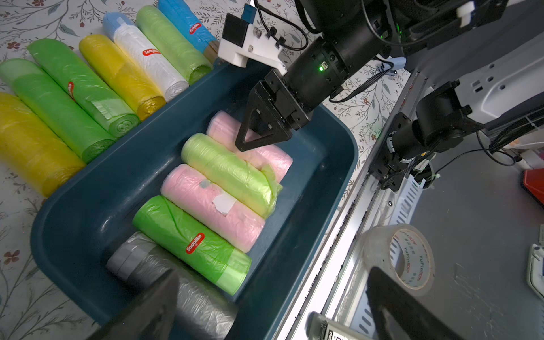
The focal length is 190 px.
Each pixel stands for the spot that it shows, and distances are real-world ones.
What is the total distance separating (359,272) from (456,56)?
591 millimetres

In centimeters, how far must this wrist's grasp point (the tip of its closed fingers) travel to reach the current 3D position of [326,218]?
17.0

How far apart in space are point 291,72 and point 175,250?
0.231 metres

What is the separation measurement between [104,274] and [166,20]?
0.358 meters

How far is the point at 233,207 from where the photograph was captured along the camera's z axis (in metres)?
0.235

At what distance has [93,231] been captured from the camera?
0.226m

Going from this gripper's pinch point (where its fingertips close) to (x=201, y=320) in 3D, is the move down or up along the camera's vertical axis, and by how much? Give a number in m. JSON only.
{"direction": "down", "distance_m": 0.100}

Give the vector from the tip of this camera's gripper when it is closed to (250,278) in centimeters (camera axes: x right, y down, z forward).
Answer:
(-2.9, 9.2, 16.9)

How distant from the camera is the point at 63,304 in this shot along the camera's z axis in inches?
8.17

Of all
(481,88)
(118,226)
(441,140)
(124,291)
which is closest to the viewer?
(124,291)

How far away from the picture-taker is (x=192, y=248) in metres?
0.220

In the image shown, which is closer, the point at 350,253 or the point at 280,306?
the point at 280,306

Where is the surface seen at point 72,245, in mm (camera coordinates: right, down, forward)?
(-205, 73, 196)

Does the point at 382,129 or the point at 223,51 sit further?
the point at 382,129

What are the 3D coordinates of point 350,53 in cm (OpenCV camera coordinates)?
(7.9, -10.8, 19.1)

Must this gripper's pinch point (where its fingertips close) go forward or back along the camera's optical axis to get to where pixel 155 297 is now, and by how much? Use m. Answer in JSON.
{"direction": "back", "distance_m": 0.019}

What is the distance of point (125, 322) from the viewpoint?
0.206 ft

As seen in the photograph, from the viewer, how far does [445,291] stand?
0.347 metres

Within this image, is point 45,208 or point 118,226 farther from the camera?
point 118,226

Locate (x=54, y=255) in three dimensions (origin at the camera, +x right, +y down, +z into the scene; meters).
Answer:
(-0.195, 0.073, 0.171)

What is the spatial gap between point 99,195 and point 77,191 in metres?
0.027

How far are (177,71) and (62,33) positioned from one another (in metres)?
0.196

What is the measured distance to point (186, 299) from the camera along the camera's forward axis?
0.670 feet

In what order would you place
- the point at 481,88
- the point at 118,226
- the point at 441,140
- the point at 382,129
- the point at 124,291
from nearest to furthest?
the point at 124,291, the point at 118,226, the point at 481,88, the point at 441,140, the point at 382,129

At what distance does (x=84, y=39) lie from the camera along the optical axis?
0.272 meters

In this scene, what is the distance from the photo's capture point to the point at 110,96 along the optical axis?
254 millimetres

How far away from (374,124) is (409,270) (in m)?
0.283
